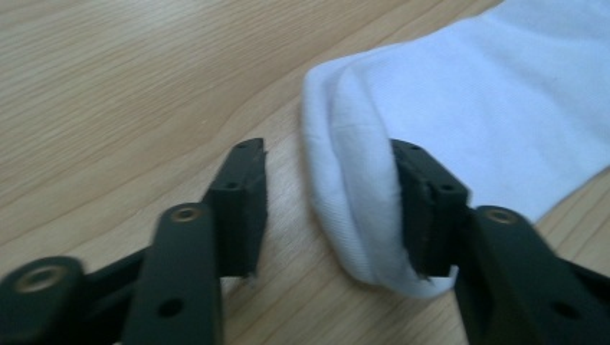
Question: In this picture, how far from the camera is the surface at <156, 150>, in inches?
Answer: 4.5

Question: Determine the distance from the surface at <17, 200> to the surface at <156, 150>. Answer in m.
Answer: 0.047

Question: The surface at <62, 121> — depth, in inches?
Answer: 4.6

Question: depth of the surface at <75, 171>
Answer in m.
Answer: 0.109

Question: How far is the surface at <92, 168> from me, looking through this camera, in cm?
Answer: 11.0

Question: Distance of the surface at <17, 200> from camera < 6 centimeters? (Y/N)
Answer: N

